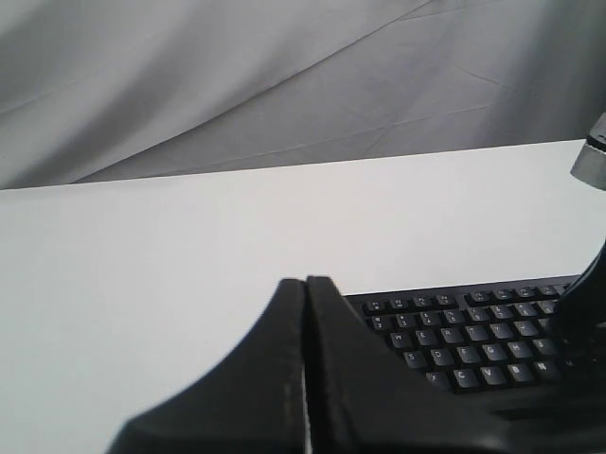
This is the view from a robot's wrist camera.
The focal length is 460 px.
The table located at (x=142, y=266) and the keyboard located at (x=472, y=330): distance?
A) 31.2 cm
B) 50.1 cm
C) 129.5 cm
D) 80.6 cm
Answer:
A) 31.2 cm
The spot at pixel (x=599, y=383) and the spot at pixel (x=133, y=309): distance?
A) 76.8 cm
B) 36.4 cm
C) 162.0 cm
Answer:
B) 36.4 cm
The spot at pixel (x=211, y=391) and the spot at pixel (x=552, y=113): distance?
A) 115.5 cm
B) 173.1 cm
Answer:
A) 115.5 cm
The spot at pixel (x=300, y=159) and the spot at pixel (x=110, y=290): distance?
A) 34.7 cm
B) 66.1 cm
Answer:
B) 66.1 cm
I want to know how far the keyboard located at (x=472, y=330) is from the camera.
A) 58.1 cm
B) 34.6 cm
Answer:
B) 34.6 cm
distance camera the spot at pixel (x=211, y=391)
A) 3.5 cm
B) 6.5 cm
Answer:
B) 6.5 cm
